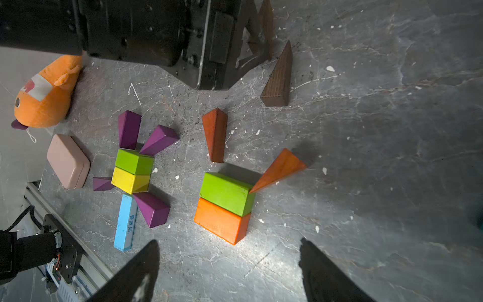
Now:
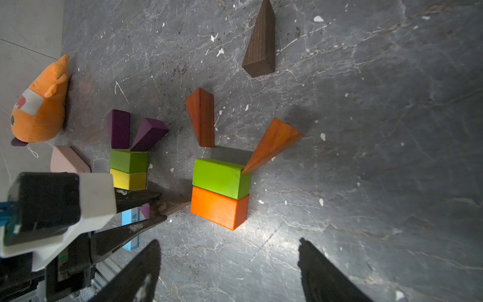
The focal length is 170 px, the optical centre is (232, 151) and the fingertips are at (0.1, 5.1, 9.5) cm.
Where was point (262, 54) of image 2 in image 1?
[279, 91]
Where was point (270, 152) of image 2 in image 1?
[278, 177]
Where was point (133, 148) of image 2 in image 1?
[143, 151]
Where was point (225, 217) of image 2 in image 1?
[228, 231]
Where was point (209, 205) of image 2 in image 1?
[213, 218]
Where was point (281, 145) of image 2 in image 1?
[288, 173]
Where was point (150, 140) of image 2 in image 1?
[160, 146]
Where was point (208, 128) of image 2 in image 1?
[220, 144]
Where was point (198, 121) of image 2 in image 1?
[213, 138]
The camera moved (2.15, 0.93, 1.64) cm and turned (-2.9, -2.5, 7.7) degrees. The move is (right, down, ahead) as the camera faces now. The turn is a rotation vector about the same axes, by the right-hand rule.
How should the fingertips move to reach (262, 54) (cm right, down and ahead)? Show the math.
Match in image 1: (279, 91)
Lens distortion: small, but non-square pixels can throw off triangulation
Depth by eye ≈ 16.1 cm
Right of the camera ≈ 2.8 cm
Down from the camera ≈ -8.6 cm
From the fingertips = (right, down, depth) − fingertips = (2.8, -8.6, 16.1) − (0.1, 5.1, 9.5) = (2.7, -13.7, 6.6) cm
If I closed now, would that point be between the fingertips? no
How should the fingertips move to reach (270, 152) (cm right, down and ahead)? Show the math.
Match in image 1: (278, 177)
Lens distortion: small
Without the rotation = (278, 177) rotated by (2.9, 2.5, -7.7) degrees = (288, 162)
Disparity in x = 288 − 270 = 18 px
Pixels from centre = 288 − 232 = 56 px
Depth = (focal length × move right − pixels from centre × move ahead) / disparity = (170 × 2.15 − 56 × 1.64) / 18 = (365.5 − 91.84) / 18 = 273.66 / 18 = 15.2 cm
Right of the camera = (x − centre x) × depth / focal length = (270 − 232) × 15.2 / 170 = 3.4 cm
Down from the camera = (y − centre y) × depth / focal length = (152 − 151) × 15.2 / 170 = 0.1 cm
From the fingertips = (right, down, depth) − fingertips = (3.4, 0.1, 15.2) − (0.1, 5.1, 9.5) = (3.3, -5.0, 5.7) cm
If I closed now, would that point be between the fingertips? no
